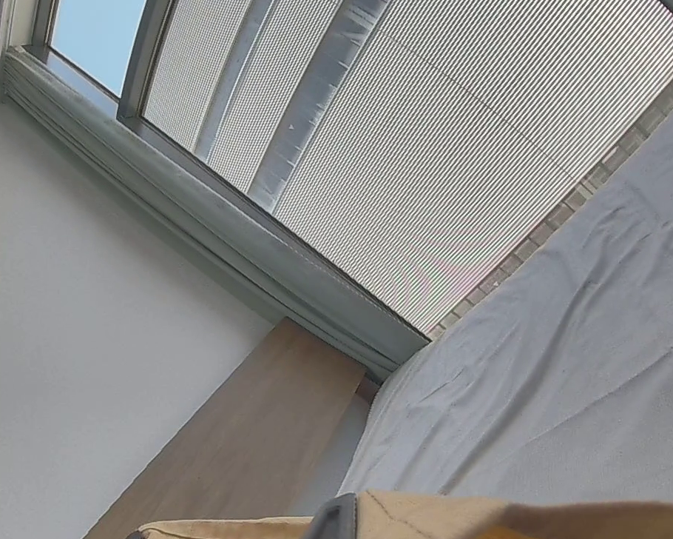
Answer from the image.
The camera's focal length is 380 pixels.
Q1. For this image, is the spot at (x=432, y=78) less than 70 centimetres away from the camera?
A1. no

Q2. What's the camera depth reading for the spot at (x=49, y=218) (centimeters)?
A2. about 137 centimetres

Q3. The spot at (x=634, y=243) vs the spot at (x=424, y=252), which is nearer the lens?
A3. the spot at (x=634, y=243)

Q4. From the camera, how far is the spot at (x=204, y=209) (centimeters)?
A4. about 141 centimetres

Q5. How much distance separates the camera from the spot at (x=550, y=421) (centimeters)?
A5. about 48 centimetres

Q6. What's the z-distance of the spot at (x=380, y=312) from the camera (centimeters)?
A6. about 136 centimetres

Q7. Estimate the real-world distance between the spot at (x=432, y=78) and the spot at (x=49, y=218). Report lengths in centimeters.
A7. about 154 centimetres

